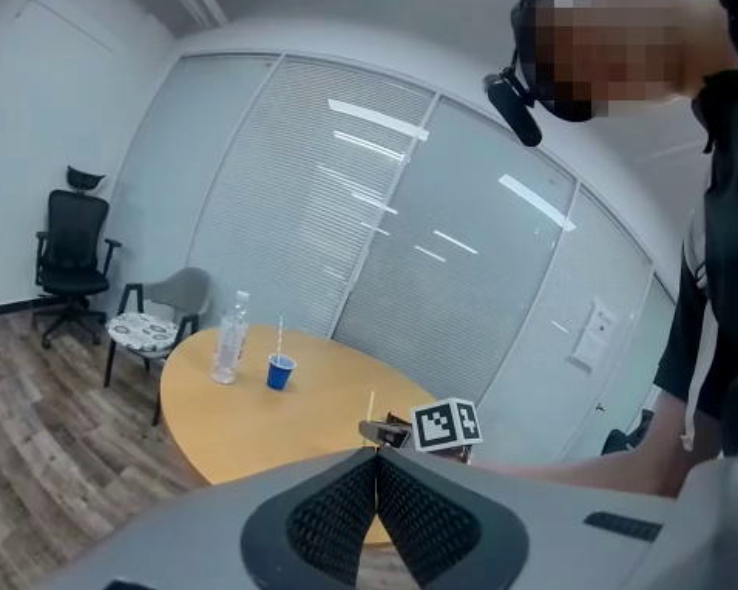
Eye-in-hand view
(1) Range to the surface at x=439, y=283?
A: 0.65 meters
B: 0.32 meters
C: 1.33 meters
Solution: C
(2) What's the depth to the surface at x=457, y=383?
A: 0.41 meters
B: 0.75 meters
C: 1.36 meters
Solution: C
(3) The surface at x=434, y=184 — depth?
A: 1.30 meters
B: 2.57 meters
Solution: A
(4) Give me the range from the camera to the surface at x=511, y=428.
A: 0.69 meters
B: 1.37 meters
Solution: B
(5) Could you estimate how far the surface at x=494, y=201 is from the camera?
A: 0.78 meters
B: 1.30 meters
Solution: B
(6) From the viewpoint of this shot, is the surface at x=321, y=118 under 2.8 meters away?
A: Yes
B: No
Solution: A
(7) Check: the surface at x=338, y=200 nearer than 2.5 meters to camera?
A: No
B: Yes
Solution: B
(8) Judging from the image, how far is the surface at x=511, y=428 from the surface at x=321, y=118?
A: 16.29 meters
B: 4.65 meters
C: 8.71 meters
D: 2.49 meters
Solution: D
